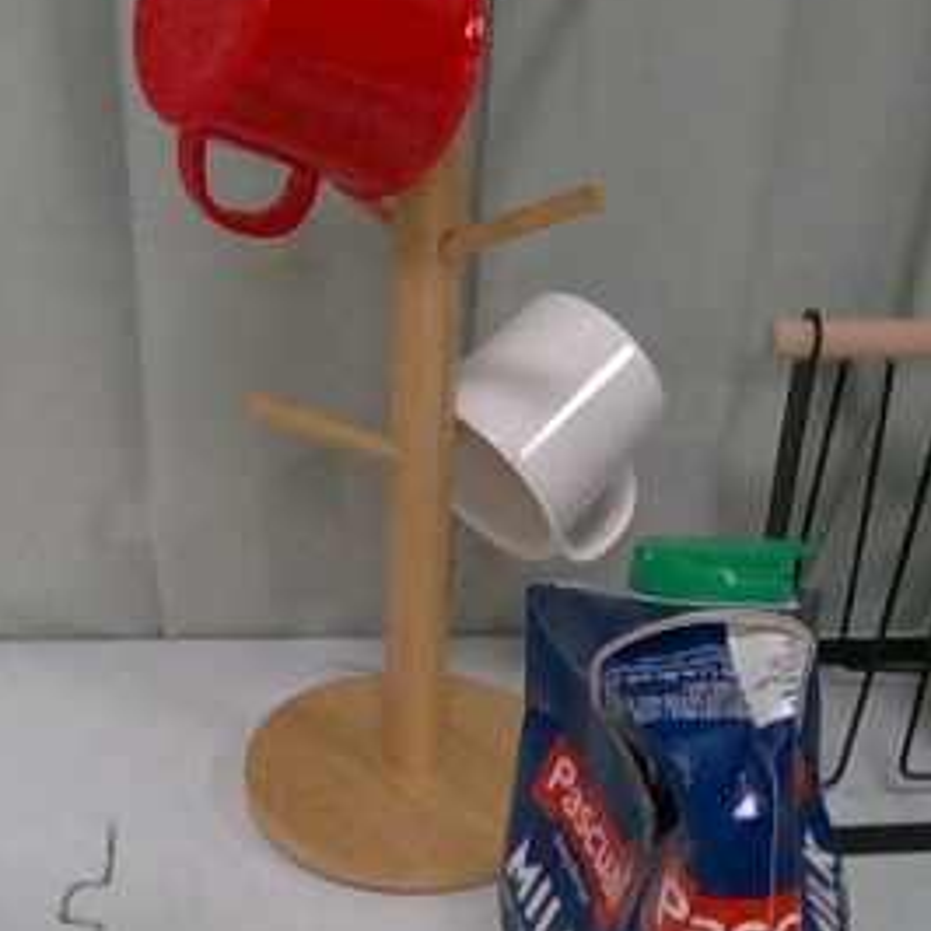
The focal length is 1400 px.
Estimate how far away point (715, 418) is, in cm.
55.4
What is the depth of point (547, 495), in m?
0.46
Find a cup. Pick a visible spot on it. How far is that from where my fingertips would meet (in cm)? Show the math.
Where the fingertips would meet: pixel (503, 930), depth: about 10.2 cm
Cup: pixel (565, 390), depth: about 46.0 cm
Forward = object depth - fingertip depth = 46.0 - 10.2 = 35.8 cm
Right of the fingertips: about 5.2 cm
Down from the fingertips: about -10.2 cm
Total distance = sqrt(forward^2 + right^2 + down^2) = sqrt(35.8^2 + 5.2^2 + (-10.2)^2) = 37.6 cm
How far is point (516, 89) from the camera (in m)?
0.47
